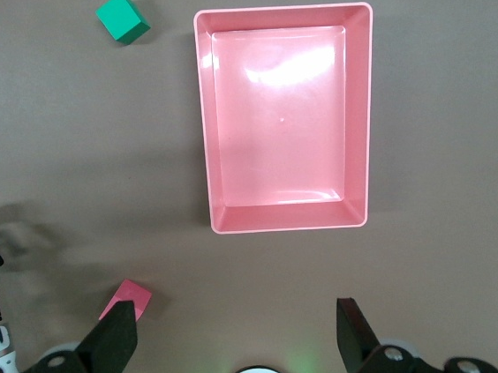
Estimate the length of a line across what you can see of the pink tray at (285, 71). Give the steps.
Actual span ~ 32.3 cm
Opposite edges: (282, 7), (293, 228)
Span in the image = sqrt((293 - 282)**2 + (228 - 7)**2) = 221 px
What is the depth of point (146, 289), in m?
0.661
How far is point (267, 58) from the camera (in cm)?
55.8
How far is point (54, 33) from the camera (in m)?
0.544
